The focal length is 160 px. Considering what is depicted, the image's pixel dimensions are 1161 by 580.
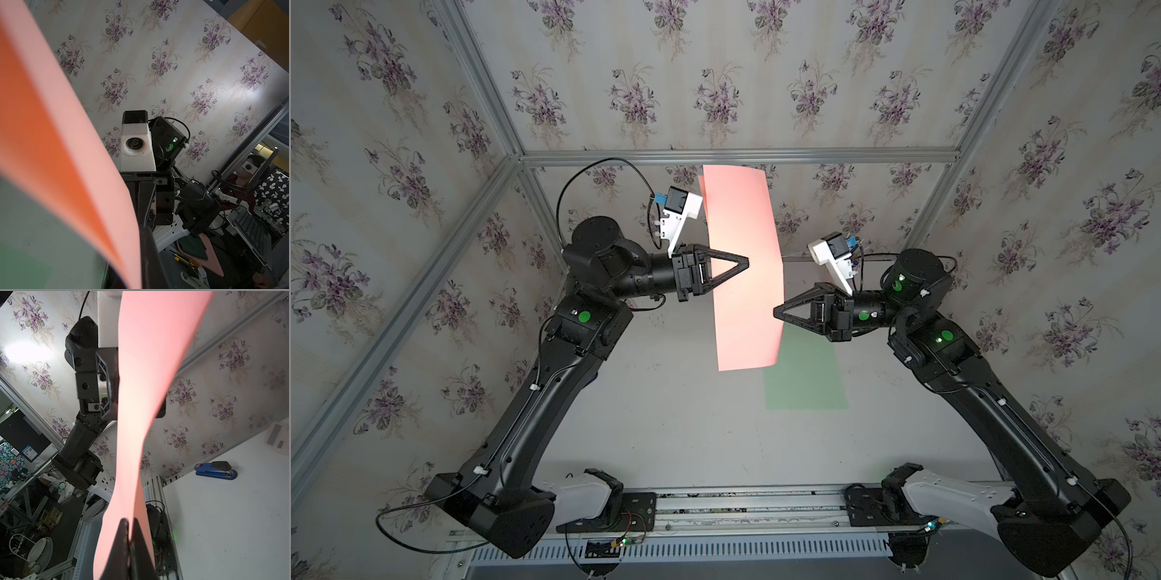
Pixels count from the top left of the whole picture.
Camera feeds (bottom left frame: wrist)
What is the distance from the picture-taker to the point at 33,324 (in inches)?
22.07

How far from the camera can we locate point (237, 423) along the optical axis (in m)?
0.80

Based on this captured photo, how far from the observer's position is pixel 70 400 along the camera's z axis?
27.06 inches

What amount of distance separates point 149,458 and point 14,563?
1.30 m

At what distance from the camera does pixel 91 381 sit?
0.549ft

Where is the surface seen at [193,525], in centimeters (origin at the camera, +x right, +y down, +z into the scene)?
(16.3, 28.7, 58.3)

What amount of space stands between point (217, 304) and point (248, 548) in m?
0.72

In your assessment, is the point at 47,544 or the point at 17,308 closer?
the point at 17,308

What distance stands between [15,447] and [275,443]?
3.626ft

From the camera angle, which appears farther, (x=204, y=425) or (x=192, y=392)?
(x=204, y=425)

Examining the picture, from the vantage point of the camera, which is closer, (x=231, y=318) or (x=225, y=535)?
(x=225, y=535)

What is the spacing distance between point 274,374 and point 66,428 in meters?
0.91

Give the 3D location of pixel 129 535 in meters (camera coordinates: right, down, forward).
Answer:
(-0.007, 0.045, 0.078)

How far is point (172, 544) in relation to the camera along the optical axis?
568 millimetres

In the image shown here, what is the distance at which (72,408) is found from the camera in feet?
2.30

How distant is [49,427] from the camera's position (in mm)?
721

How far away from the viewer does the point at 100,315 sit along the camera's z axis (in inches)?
6.05
